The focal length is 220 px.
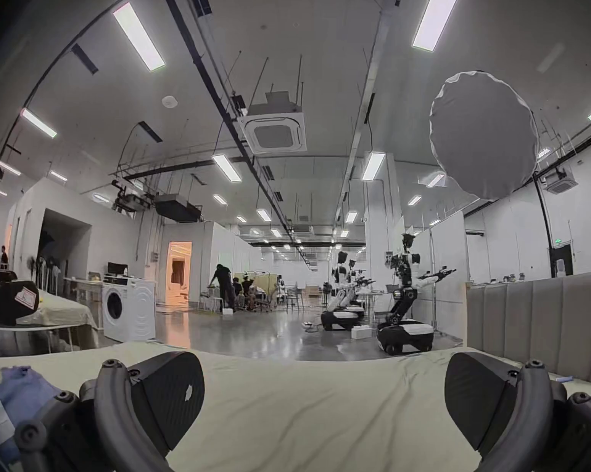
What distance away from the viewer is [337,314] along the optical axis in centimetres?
386.7

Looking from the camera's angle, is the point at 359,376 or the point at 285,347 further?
the point at 285,347

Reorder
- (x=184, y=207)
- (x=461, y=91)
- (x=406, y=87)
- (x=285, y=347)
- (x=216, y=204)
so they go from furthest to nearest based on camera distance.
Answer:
(x=216, y=204), (x=184, y=207), (x=406, y=87), (x=285, y=347), (x=461, y=91)

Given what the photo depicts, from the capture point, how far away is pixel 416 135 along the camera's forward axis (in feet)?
18.032

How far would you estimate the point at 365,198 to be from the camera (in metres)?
6.809

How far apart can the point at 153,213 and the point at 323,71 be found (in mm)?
7242

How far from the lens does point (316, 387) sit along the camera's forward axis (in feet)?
2.140

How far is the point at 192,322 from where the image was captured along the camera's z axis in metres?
4.306

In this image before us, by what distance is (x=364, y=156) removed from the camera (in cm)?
698.1

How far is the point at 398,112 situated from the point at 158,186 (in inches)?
327.17

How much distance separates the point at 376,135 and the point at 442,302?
5.226 meters

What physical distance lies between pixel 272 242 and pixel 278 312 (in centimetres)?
308.2

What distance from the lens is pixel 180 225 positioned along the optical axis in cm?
778.1

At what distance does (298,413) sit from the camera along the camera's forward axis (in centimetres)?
47.2

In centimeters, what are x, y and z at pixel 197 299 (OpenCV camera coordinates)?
(-349.5, 213.9, 694.2)

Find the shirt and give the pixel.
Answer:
(24, 388)

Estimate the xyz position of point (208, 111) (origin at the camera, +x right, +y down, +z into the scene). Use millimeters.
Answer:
(-2455, -3427, 5104)

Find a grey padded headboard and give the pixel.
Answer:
[569, 317]

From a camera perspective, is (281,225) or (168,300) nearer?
(168,300)
